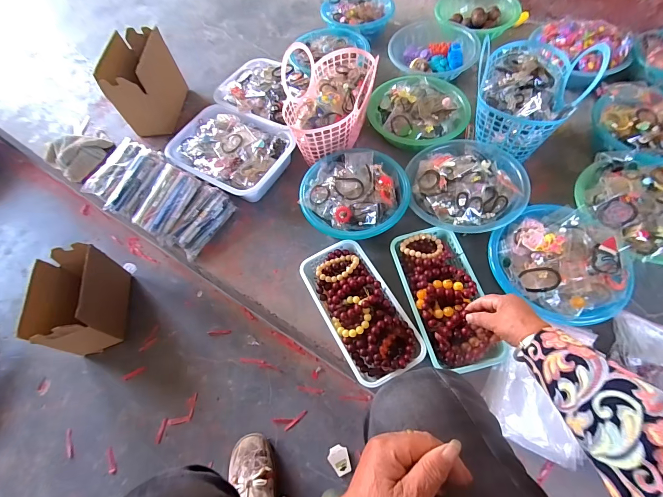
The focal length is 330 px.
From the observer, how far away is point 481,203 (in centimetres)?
65.5

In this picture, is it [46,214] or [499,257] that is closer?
[499,257]

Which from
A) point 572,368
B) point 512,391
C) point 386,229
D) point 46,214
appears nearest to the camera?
point 572,368

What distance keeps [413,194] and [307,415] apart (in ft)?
1.77

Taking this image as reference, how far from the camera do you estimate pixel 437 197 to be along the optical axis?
67.0 centimetres

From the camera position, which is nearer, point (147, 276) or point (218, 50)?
point (147, 276)

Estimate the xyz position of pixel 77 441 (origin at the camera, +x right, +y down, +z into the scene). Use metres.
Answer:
(-0.572, 0.435, 0.750)

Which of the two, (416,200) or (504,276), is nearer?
(504,276)

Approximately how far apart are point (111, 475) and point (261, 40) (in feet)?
4.22

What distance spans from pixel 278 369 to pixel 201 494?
47.8cm

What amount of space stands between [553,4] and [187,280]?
4.473 ft

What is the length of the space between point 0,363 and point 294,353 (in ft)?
2.38

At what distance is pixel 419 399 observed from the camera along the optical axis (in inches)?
13.62

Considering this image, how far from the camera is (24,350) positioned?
2.761 feet

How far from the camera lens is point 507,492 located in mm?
315

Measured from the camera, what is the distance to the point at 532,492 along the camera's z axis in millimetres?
322

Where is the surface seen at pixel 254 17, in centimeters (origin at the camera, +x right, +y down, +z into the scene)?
(-28.3, -84.3, 121.4)

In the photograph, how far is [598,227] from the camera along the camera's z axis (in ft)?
1.96

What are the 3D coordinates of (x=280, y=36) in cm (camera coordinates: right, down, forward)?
(-17.4, -72.4, 113.8)

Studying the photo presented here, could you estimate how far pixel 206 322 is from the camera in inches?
33.72

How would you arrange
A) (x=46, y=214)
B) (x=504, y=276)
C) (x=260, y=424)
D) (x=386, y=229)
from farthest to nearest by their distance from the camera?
(x=46, y=214) → (x=260, y=424) → (x=386, y=229) → (x=504, y=276)

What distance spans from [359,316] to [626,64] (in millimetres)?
929

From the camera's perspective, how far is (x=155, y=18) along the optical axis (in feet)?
4.06
